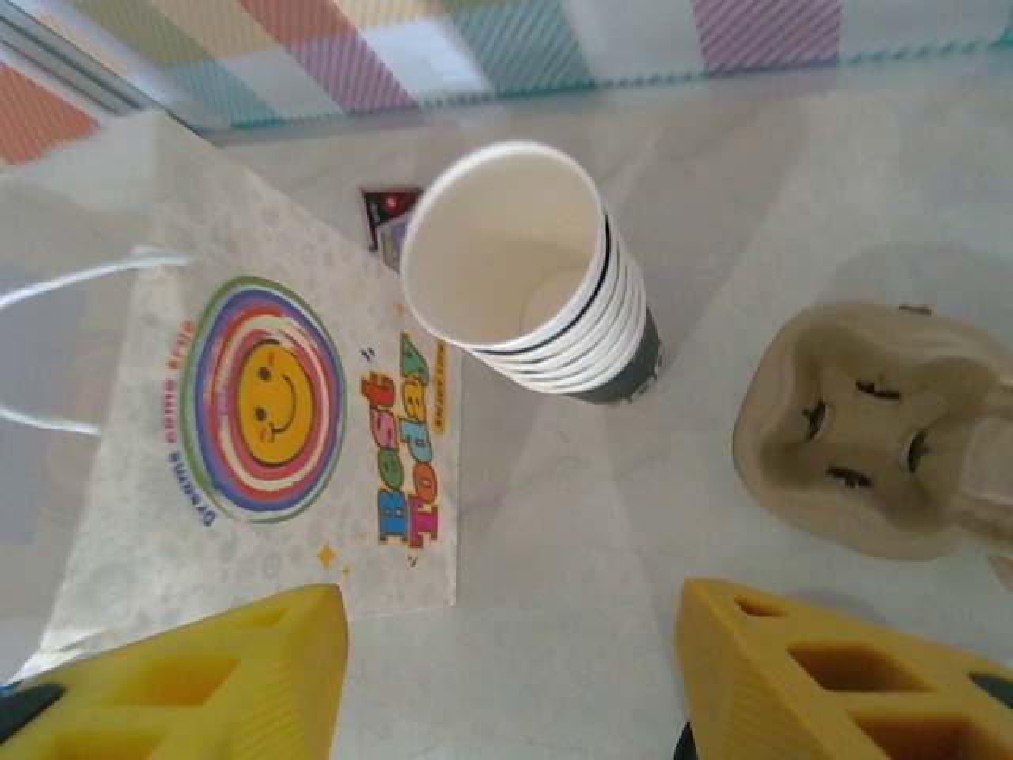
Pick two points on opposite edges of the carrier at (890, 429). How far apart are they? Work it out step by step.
Actual size ≈ 11.2 cm
Edge pixels: (862, 552), (919, 308)
Size in pixels = √((919 − 862)² + (552 − 308)²) = 251 px
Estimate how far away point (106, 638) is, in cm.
21.8
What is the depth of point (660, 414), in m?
0.403
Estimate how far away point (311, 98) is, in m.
0.616
